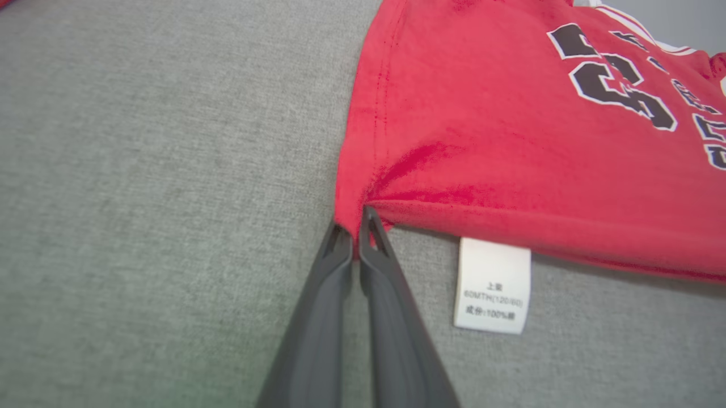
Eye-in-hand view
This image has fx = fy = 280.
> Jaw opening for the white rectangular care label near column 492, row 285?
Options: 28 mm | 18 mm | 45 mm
28 mm
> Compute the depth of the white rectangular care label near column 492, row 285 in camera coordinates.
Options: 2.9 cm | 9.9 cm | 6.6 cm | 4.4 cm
9.9 cm
